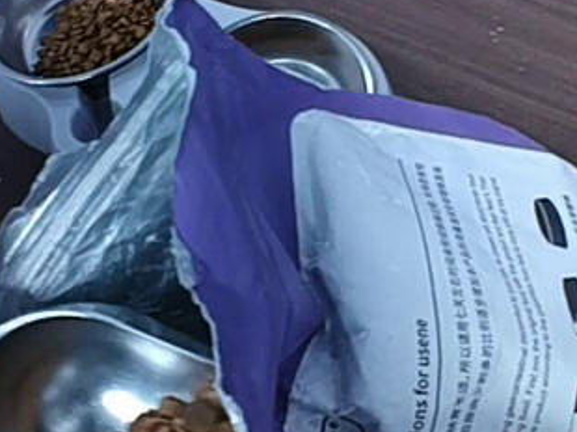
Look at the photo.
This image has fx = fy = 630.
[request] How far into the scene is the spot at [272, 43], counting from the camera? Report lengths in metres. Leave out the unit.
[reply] 0.395
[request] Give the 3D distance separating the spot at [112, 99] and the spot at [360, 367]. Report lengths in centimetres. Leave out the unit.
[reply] 29.3
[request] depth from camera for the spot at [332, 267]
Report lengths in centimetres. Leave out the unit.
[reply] 13.3
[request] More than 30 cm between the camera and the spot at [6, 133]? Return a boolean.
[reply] true
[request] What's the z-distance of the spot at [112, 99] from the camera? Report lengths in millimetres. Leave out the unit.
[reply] 373
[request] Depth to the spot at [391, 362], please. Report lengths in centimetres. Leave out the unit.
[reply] 13.1
